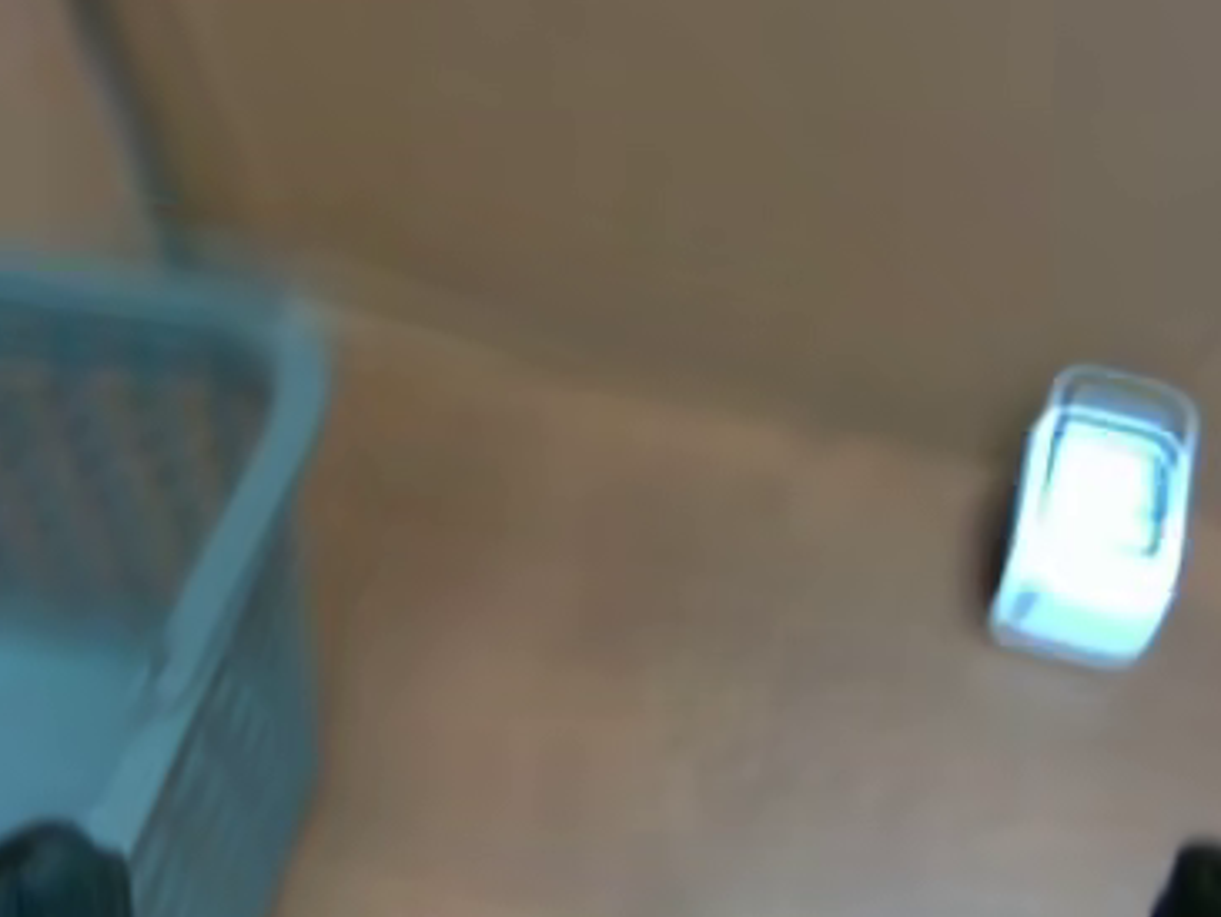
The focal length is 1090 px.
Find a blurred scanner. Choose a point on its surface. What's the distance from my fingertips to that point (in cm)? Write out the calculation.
Where the fingertips would meet: at (620, 887), depth ≈ 9.5 cm
Blurred scanner: at (1095, 517), depth ≈ 61.6 cm
Ahead = object depth - fingertip depth = 61.6 - 9.5 = 52.1 cm
Right of the fingertips ≈ 26.5 cm
Down from the fingertips ≈ -2.6 cm
Straight-line distance = √(ahead² + right² + down²) = √(52.1² + 26.5² + (-2.6)²) = 58.5 cm
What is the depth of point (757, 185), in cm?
66.7
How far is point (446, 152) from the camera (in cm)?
72.3
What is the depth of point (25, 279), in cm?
40.7
